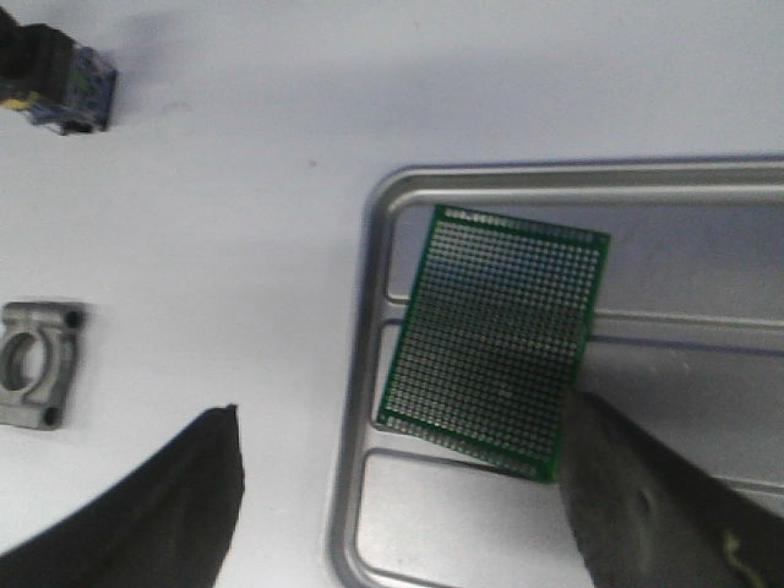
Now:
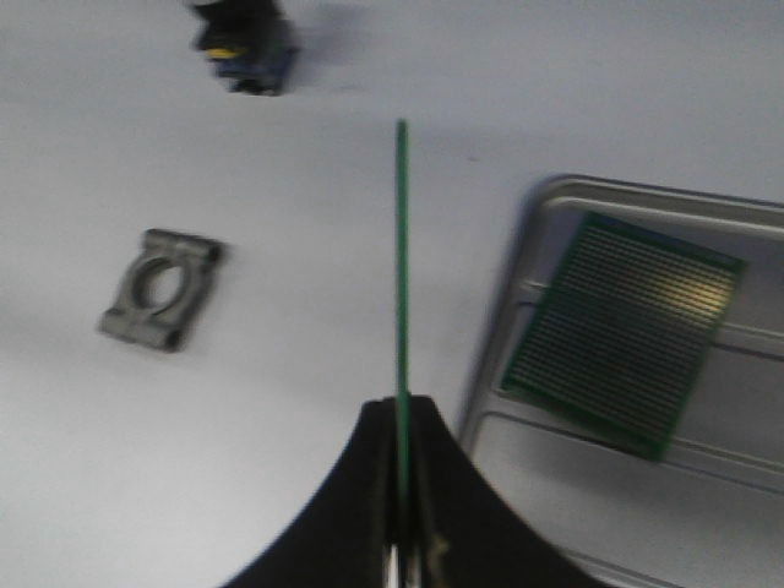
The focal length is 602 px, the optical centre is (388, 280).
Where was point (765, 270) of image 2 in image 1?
[633, 238]
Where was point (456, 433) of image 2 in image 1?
[337, 483]
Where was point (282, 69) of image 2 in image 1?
[107, 98]
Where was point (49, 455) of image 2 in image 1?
out of view
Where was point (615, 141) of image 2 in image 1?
[460, 113]
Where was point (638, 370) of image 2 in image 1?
[512, 380]
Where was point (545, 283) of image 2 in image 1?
[405, 295]
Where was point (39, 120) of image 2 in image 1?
out of view
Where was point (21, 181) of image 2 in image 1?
out of view
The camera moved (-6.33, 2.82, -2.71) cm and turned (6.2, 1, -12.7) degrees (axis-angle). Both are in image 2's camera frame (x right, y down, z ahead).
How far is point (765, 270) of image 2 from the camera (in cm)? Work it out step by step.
Match in image 1: (633, 238)
Lens distortion: small
Without the rotation = (633, 238) rotated by (-6.2, -1, 12.7) degrees = (618, 356)
Disparity in x = 618 - 765 = -147 px
Pixels from centre = 618 - 388 = 230 px
Depth = (focal length * move right - pixels from centre * move ahead) / disparity = (602 * (-6.33) - 230 * (-2.71)) / (-147) = (-3810.66 - (-623.3)) / (-147) = -3187.36 / (-147) = 21.7 cm
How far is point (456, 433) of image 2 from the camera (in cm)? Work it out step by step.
Match in image 1: (337, 483)
Lens distortion: small
Without the rotation = (337, 483) rotated by (-6.2, -1, 12.7) degrees = (271, 540)
Disparity in x = 271 - 456 = -185 px
Pixels from centre = 271 - 388 = -117 px
Depth = (focal length * move right - pixels from centre * move ahead) / disparity = (602 * (-6.33) - (-117) * (-2.71)) / (-185) = (-3810.66 - 317.07) / (-185) = -4127.73 / (-185) = 22.3 cm
